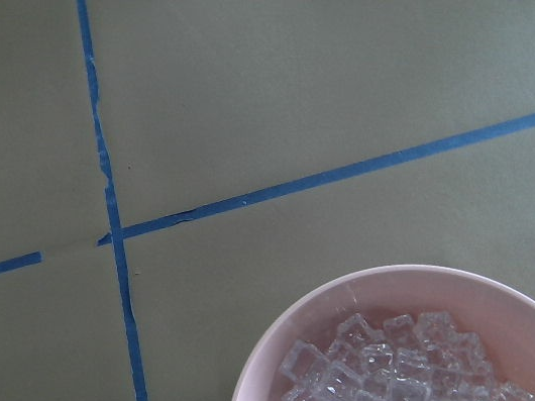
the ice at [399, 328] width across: 0.7 in
